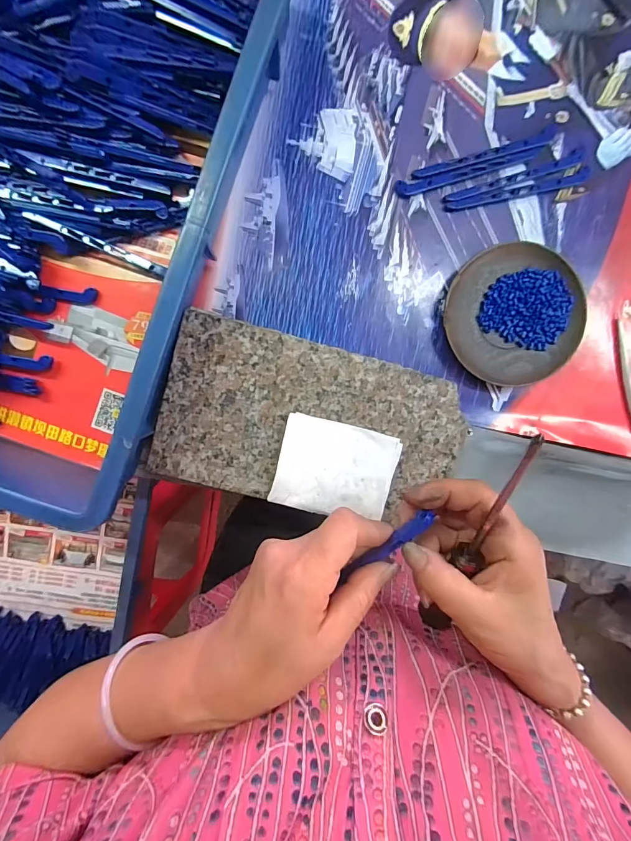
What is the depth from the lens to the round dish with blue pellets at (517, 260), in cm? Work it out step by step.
Edges: (515, 241), (514, 387)
Physical span across the view ≈ 12.3 cm
Span in the image = √((515 − 514)² + (387 − 241)²) = 146 px
Focal length ≈ 370 px
Distance from the camera = focal length × physical span / span in the image = 370 × 12.3 / 146 = 31.2 cm
